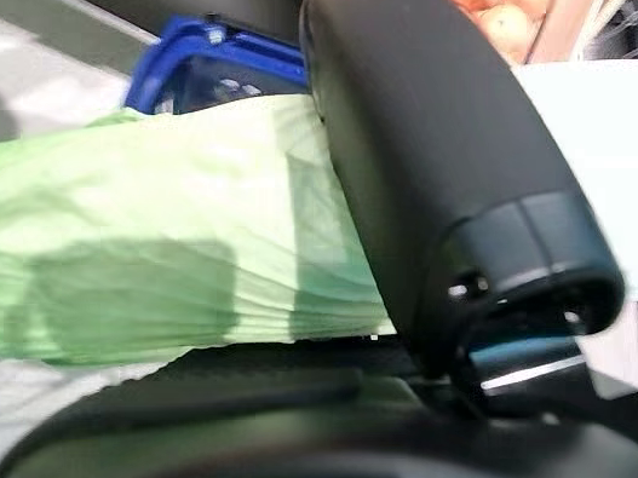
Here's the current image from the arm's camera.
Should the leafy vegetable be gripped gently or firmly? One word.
Gently
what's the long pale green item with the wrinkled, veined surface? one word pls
Cabbage
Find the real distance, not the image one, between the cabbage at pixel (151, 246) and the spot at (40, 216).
roughly 0.030 m
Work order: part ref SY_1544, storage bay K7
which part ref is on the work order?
The part ref is SY_1544.
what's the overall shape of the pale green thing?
It's long and roughly cylindrical, running sideways across the view.
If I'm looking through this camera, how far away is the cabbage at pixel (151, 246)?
About 0.099 m.
